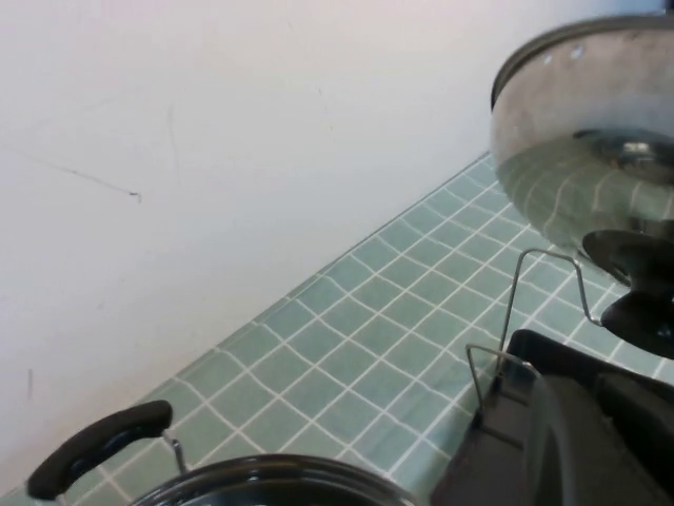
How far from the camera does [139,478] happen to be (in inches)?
18.26

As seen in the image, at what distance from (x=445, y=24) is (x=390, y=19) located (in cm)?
9.8

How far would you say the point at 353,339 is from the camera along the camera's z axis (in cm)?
57.6

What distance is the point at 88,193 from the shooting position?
399 millimetres

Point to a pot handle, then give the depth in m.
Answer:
(100,448), 0.332 m

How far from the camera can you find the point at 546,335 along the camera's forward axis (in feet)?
1.997

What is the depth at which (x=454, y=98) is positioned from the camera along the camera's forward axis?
70.0cm

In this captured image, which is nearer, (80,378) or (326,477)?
(326,477)

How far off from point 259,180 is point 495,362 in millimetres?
264

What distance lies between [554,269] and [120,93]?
491mm

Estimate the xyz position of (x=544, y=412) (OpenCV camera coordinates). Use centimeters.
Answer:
(3.4, 2.4, 10.2)

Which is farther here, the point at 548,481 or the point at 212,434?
the point at 212,434

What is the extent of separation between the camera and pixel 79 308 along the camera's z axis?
43.9cm

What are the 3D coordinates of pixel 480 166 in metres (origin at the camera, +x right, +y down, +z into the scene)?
(0.194, -0.125, 0.836)

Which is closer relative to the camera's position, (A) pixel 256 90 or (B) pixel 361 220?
(A) pixel 256 90

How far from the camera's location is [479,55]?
699 millimetres

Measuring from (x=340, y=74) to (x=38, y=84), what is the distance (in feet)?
0.836

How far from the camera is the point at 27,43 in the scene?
330 mm
